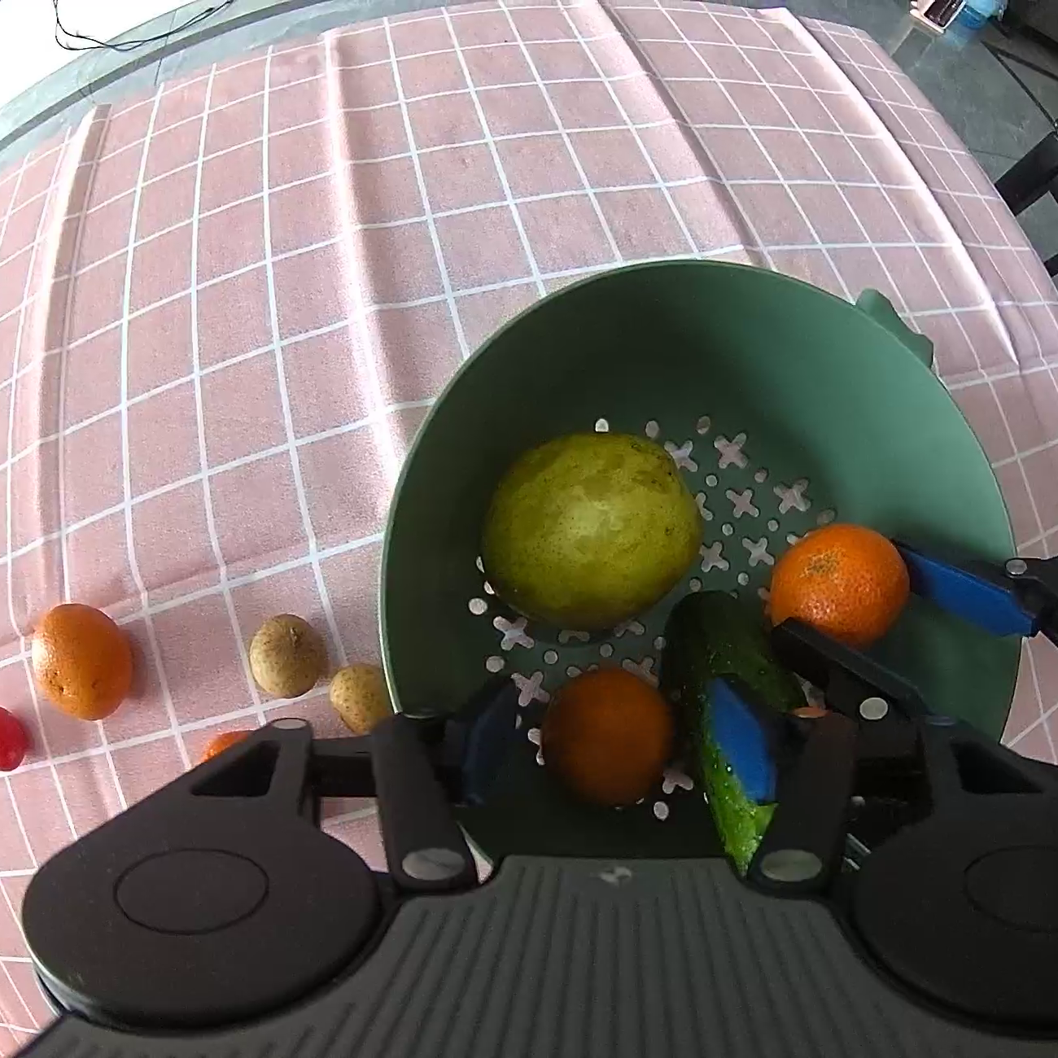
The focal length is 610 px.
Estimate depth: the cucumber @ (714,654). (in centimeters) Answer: Maybe 18.7 cm.
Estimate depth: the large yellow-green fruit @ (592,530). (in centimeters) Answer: Maybe 16.6 cm.
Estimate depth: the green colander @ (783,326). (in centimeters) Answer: Maybe 18.7 cm.
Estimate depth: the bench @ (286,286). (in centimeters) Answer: Maybe 21.8 cm.
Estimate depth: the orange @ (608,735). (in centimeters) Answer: Maybe 17.1 cm.
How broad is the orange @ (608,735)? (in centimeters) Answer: I'd estimate 3.9 cm.
